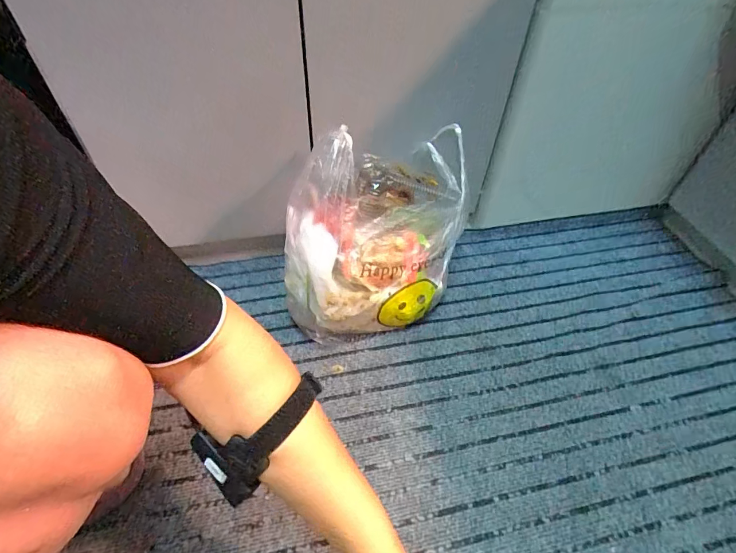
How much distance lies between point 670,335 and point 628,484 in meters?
0.282

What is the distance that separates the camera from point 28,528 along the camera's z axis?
214 mm

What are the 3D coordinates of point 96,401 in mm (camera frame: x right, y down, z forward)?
(-149, 69, 222)

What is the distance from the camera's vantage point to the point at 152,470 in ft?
1.663

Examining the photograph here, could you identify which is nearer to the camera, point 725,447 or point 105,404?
point 105,404

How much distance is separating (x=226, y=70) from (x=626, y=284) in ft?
2.448

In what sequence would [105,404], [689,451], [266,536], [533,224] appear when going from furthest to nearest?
1. [533,224]
2. [689,451]
3. [266,536]
4. [105,404]

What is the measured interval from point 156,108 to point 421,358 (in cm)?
57.6

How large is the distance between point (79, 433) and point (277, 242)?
1.703 ft

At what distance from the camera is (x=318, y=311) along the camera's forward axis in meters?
0.572

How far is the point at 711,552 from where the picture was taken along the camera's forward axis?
47.2 centimetres

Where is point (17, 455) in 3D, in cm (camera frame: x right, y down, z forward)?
(-16.4, 8.4, 18.9)

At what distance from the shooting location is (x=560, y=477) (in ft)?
1.698

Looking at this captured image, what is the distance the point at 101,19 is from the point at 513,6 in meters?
0.548

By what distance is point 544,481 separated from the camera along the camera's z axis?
0.514 m

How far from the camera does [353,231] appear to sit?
0.537 meters

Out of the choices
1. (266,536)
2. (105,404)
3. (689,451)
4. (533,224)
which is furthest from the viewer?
(533,224)

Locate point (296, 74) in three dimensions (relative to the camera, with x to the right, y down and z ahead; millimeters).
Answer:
(-88, -246, 495)

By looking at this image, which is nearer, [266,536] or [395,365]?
[266,536]

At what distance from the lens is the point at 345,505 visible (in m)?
0.306

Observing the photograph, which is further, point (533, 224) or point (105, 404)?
point (533, 224)

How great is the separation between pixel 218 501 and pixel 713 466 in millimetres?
638

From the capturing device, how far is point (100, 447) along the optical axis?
0.222 metres
